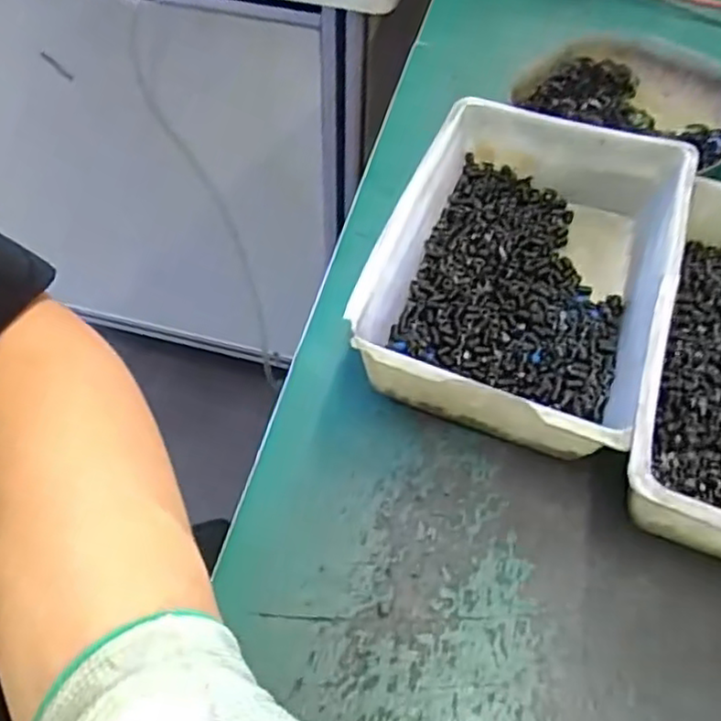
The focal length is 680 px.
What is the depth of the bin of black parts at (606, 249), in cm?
35.7
